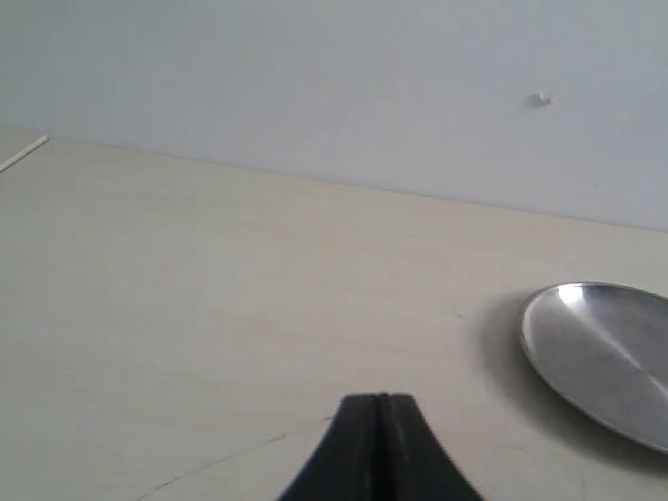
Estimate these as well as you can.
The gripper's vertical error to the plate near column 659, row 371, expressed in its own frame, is 16.7 cm down.
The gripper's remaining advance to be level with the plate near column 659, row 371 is 32.2 cm.
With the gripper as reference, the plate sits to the right.
